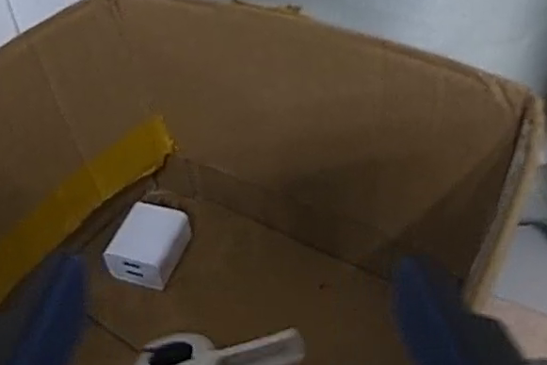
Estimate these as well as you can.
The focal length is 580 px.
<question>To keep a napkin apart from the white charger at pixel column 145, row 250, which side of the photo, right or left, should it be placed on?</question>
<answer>right</answer>
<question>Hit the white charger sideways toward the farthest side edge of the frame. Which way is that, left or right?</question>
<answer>right</answer>
